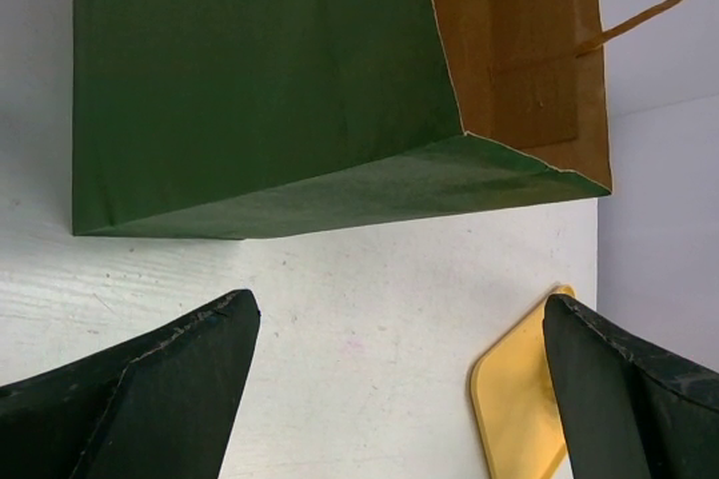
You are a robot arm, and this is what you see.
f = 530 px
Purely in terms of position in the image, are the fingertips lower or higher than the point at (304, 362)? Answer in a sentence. In the image, the fingertips appear higher than the point at (304, 362).
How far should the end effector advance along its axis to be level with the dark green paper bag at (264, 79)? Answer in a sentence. Measured along the approach axis, the fingertips are short of the dark green paper bag by 7.4 cm.
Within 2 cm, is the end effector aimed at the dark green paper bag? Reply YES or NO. NO
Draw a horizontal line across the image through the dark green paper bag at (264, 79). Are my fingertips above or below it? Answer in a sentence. The fingertips appear below the dark green paper bag at (264, 79) in the image.
